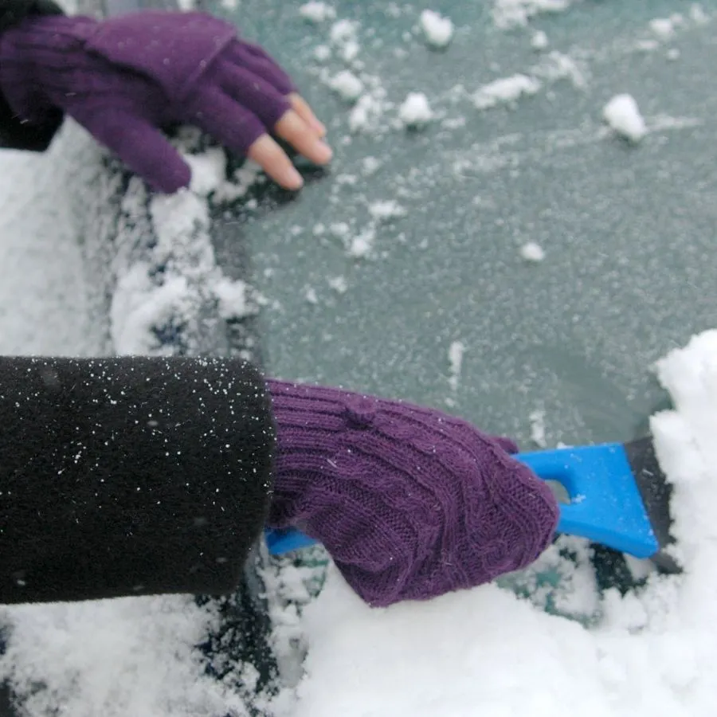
| the purple knit mitten located at (404,493) breadth | 112 mm |
| lens-to-purple knit mitten located at (404,493) distance | 663 mm |
| line length the blue plastic scraper blade located at (598,495) to the purple knit mitten located at (404,493) | 128 mm |
